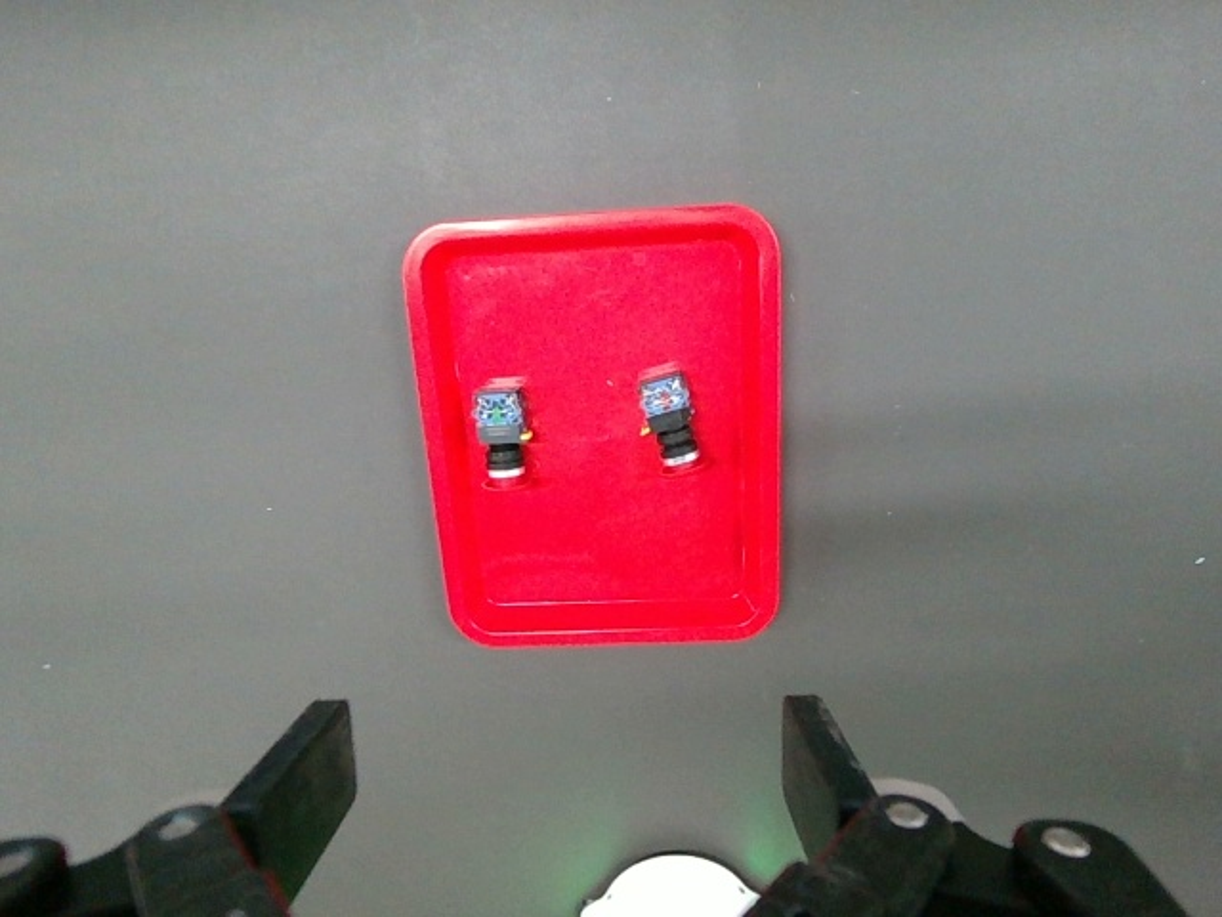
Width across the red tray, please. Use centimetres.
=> 26.5
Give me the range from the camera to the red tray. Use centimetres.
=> 60.3
